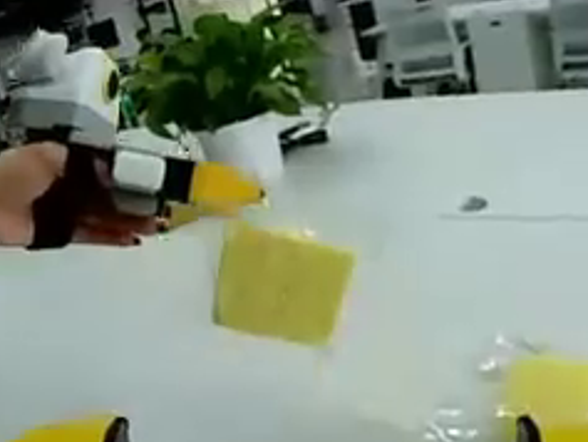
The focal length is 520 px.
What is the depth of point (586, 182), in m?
0.65
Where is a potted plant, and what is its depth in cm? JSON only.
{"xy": [214, 83], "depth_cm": 81.2}
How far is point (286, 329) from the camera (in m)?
0.34
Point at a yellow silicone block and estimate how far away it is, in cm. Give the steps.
Location: (281, 281)
Edges: (218, 271), (344, 299)
Size in the image = √((344 - 218)² + (299 - 271)²) = 129 px
Physical size ≈ 8.6 cm
Distance = focal length × physical size / size in the image = 520 × 8.6 / 129 = 34.7 cm
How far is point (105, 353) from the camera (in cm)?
54.9
